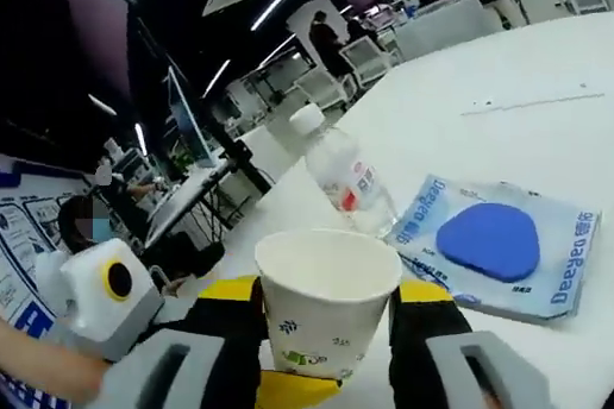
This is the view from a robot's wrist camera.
- By the rule that equal-sized things look smaller with distance, which of two equal-sized objects at these positions would seem largest, the bottle located at [350, 182] or the white paper cup?
- the white paper cup
- If the white paper cup and the bottle located at [350, 182] swapped places, would the white paper cup look bigger to the camera afterward?
- no
- If you slide a sheet of paper down over the printed photo from its top edge, which of the white paper cup or the bottle located at [350, 182] gets hidden first?
- the bottle
